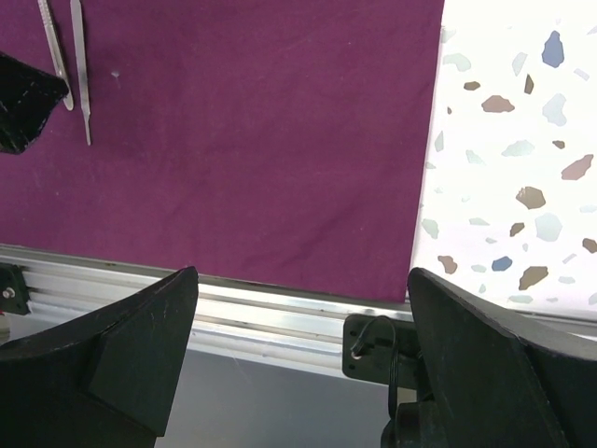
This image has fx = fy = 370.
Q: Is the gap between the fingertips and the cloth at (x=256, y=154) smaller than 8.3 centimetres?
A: No
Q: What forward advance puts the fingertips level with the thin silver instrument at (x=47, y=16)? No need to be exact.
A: 26 centimetres
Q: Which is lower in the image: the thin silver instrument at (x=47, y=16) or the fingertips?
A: The fingertips
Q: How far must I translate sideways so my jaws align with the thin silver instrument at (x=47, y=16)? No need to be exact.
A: Left by 22 centimetres
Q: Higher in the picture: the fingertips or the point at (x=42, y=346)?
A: The fingertips
